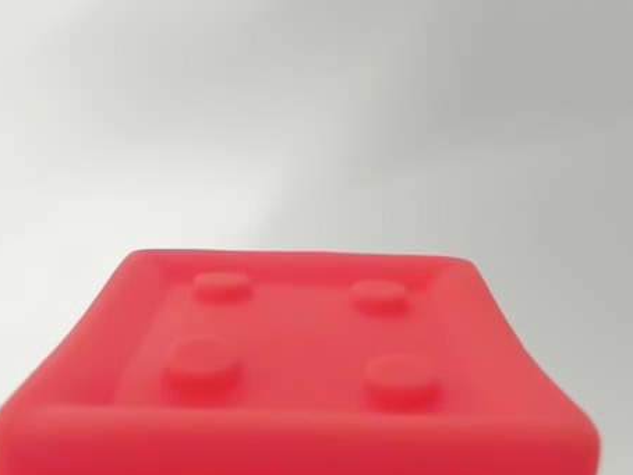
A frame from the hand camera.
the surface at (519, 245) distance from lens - 0.232 m
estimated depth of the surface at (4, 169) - 0.222 m
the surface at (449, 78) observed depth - 0.217 m
